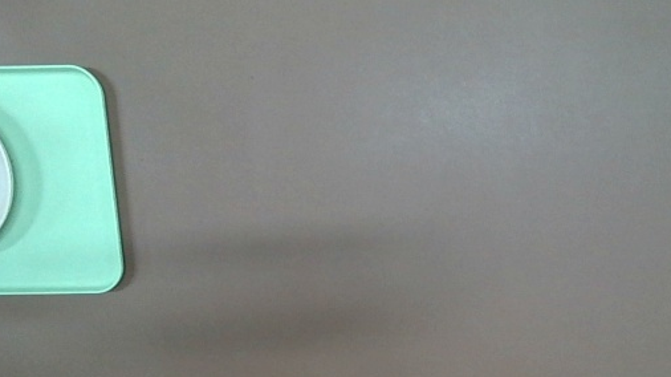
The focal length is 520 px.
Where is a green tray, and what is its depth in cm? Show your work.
Position in the image: (57, 244)
Opposite edges: (38, 67), (38, 294)
Size in the image = 294 - 67 = 227 px
Actual size: about 27.1 cm
Depth = focal length * actual size / size in the image = 520 * 27.1 / 227 = 62.1 cm
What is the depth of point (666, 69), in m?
0.566
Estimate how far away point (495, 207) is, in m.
0.604
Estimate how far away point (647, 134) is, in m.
0.581
